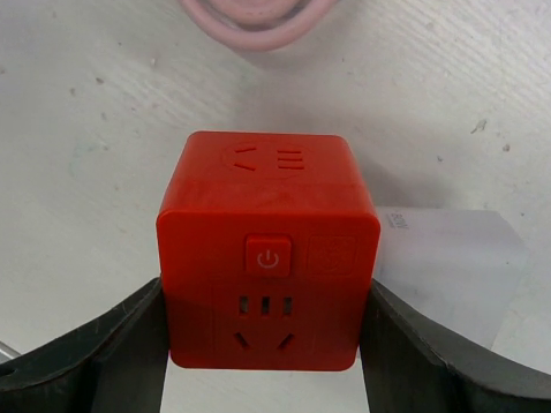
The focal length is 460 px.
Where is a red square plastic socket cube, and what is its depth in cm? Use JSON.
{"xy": [269, 227], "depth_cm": 11.5}
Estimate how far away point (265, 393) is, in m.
0.268
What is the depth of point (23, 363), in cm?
8.0
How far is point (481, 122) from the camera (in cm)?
18.9
